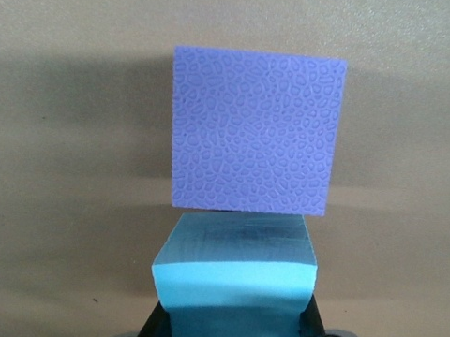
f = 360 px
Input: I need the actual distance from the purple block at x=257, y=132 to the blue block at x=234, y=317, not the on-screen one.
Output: 6.9 centimetres
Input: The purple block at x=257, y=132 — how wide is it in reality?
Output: 5.8 centimetres
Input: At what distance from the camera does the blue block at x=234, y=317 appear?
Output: 13.3 centimetres
